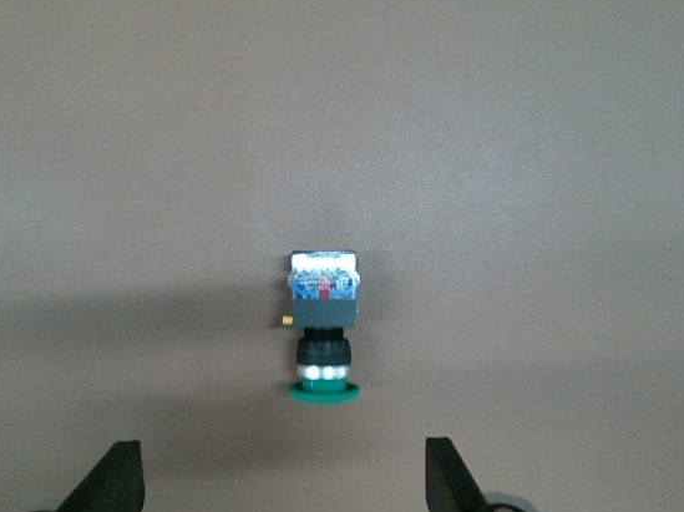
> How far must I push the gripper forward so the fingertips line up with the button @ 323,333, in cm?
Estimated 8.6 cm.
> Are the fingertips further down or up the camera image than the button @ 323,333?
The fingertips are further down in the camera image.
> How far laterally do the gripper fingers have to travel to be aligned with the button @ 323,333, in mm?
Should be 15 mm to the right.
